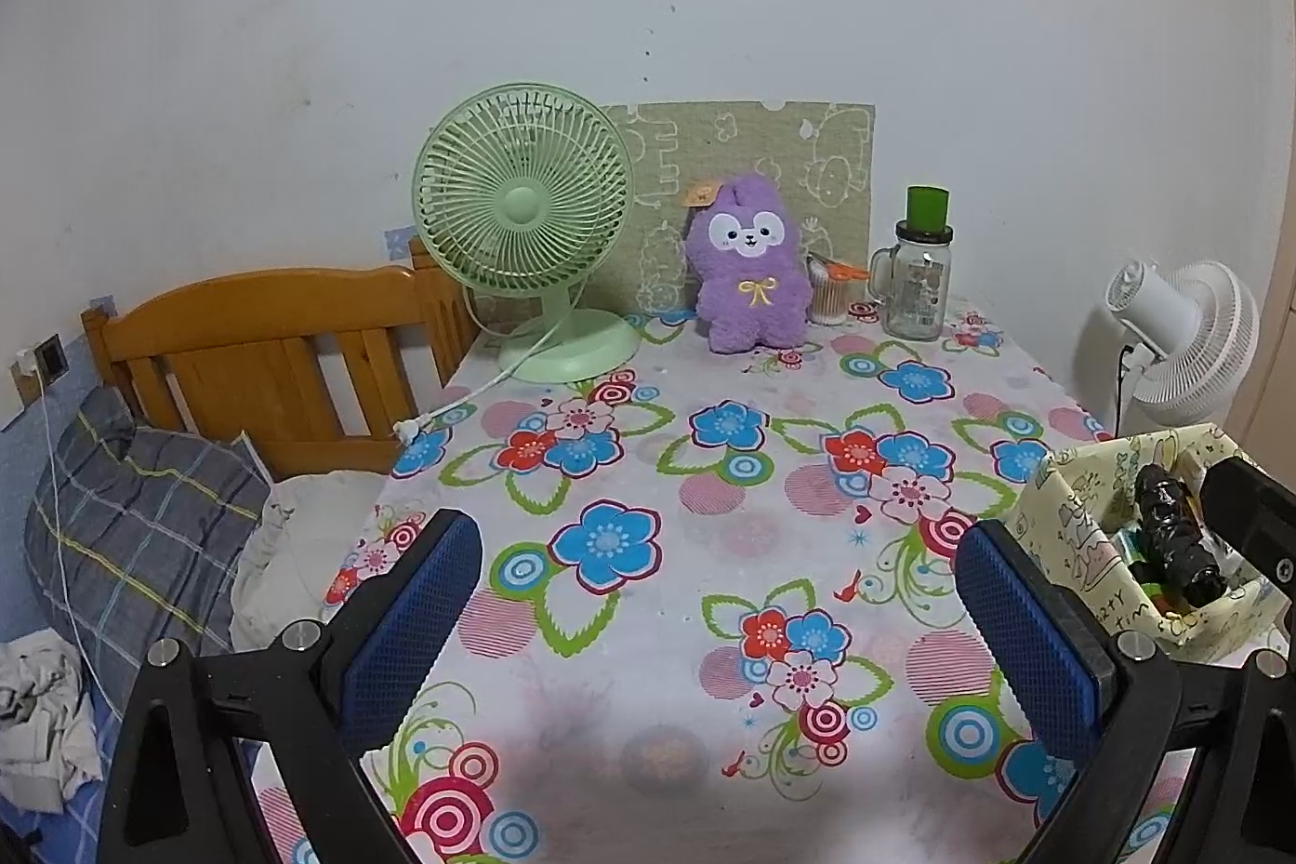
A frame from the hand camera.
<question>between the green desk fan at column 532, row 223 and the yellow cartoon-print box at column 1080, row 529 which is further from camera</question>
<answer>green desk fan</answer>
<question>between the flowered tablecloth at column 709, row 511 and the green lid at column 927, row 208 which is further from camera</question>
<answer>green lid</answer>
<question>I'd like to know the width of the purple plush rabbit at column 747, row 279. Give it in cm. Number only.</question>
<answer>12.6</answer>
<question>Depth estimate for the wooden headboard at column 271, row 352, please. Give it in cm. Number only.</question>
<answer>72.5</answer>
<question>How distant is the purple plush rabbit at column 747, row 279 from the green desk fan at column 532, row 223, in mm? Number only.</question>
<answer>264</answer>
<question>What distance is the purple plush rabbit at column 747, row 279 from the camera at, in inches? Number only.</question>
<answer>26.2</answer>
